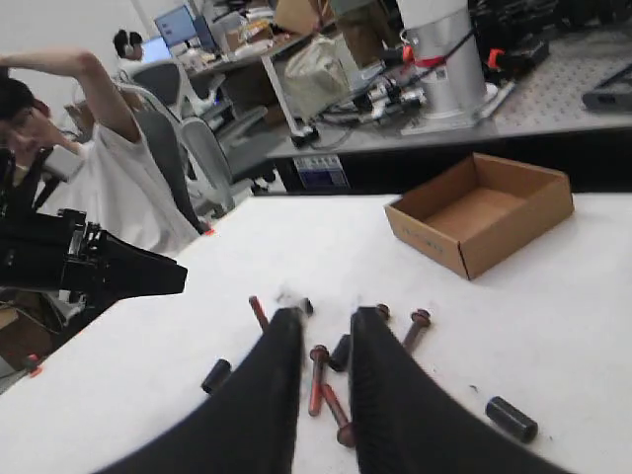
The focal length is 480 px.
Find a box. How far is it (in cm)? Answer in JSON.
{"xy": [481, 212], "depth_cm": 61.2}
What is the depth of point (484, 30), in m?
0.858
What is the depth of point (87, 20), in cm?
373.6
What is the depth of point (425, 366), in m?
0.433
